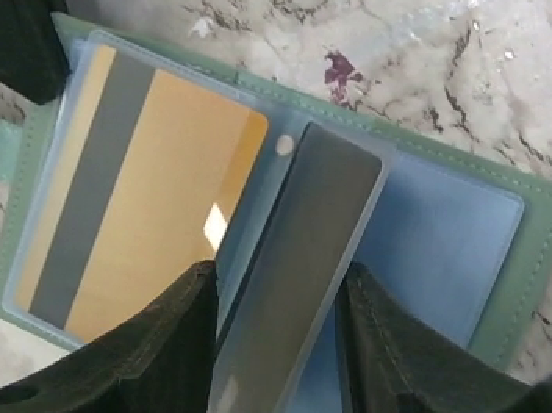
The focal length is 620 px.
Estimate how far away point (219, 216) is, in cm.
17.2
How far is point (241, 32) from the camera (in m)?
0.186
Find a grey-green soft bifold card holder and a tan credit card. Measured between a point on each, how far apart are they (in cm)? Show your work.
Grey-green soft bifold card holder: at (294, 185), depth ≈ 17.3 cm
Tan credit card: at (157, 160), depth ≈ 17.3 cm
Offset in the image plane ≈ 4.0 cm
Depth offset = 17.3 − 17.3 = 0.0 cm
Distance = √(offset in the image plane² + depth offset²) = √(4.0² + 0.0²) = 4.0 cm
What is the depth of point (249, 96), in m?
0.178
